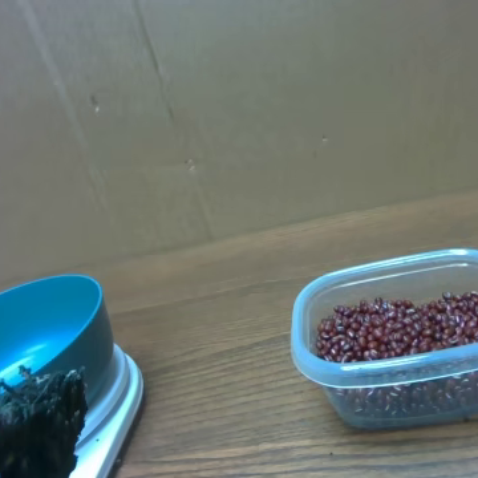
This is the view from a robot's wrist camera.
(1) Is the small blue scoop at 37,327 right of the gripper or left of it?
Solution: Left.
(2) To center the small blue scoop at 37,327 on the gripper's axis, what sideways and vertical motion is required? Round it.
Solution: Left: 9 inches, down: 7 inches.
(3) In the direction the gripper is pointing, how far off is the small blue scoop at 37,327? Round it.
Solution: 10 inches.
